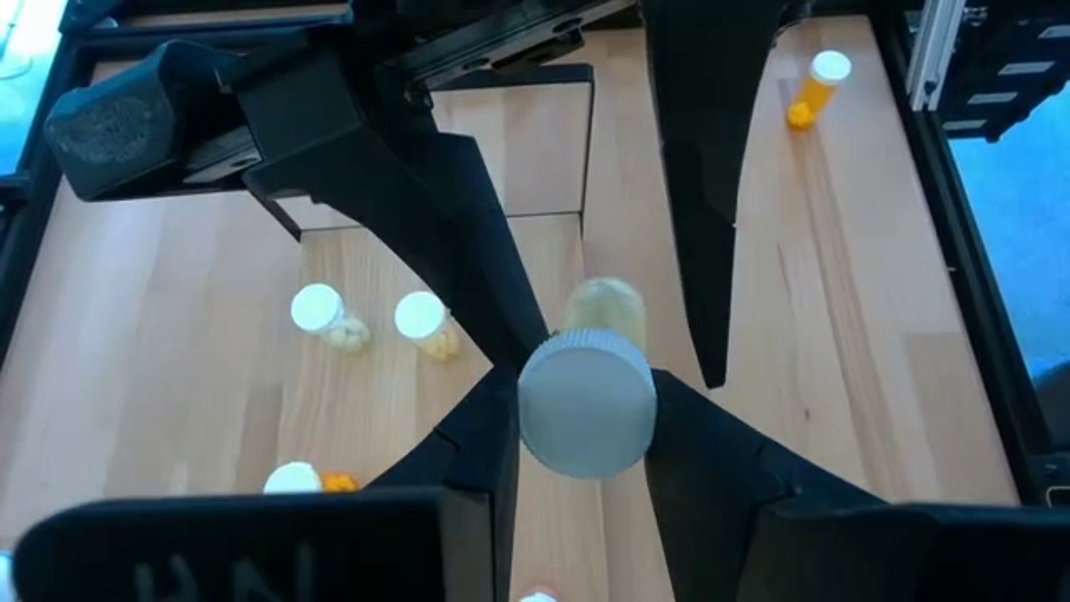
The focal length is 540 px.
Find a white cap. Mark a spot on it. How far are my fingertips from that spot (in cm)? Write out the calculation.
Where the fingertips would meet: at (589, 400), depth ≈ 11.0 cm
White cap: at (589, 395), depth ≈ 9.7 cm
Forward = object depth - fingertip depth = 9.7 - 11.0 = -1.3 cm
Right of the fingertips ≈ -0.1 cm
Down from the fingertips ≈ -0.3 cm
Distance = √(forward² + right² + down²) = √((-1.3)² + (-0.1)² + (-0.3)²) = 1.3 cm
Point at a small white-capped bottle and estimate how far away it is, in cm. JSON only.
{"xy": [321, 316], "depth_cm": 29.9}
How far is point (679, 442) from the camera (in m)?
0.079
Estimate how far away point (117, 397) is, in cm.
39.9
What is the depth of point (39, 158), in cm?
44.6
